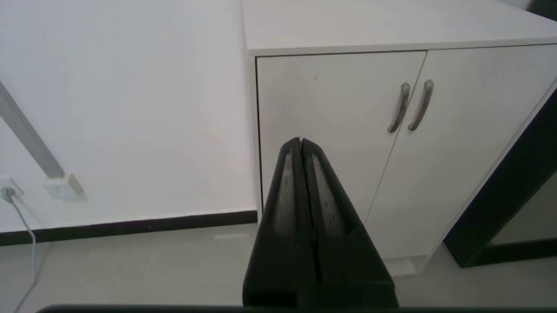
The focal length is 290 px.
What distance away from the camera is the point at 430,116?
0.491m

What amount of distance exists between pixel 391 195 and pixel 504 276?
68.6 cm

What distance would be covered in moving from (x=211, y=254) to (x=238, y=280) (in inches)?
5.32

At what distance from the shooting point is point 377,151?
53.0 cm

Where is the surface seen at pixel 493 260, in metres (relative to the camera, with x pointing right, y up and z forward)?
(0.734, -0.339, 0.968)

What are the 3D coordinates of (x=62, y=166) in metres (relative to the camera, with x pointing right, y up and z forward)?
(-0.623, -0.015, 0.818)

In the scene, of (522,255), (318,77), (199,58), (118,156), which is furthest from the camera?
(522,255)

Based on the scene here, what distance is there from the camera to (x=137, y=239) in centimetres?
102.8

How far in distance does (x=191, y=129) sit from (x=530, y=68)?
28.53 inches

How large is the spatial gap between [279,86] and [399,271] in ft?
2.662

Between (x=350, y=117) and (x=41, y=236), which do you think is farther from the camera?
(x=41, y=236)

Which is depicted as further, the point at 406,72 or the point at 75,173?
the point at 75,173

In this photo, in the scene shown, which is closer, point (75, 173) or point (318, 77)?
point (318, 77)

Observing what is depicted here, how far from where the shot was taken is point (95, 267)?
95.9cm

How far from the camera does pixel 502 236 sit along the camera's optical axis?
2.730 ft

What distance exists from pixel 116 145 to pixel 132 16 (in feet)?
1.184

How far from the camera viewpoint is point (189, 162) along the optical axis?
86.2cm

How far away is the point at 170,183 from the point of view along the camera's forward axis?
910 mm

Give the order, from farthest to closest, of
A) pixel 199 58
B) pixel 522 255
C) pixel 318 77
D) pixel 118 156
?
1. pixel 522 255
2. pixel 118 156
3. pixel 199 58
4. pixel 318 77

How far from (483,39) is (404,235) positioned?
0.518 metres

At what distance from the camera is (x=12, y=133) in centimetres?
73.4

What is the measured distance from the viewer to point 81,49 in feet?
2.026

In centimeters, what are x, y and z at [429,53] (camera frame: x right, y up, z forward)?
(21.8, 15.6, 40.9)
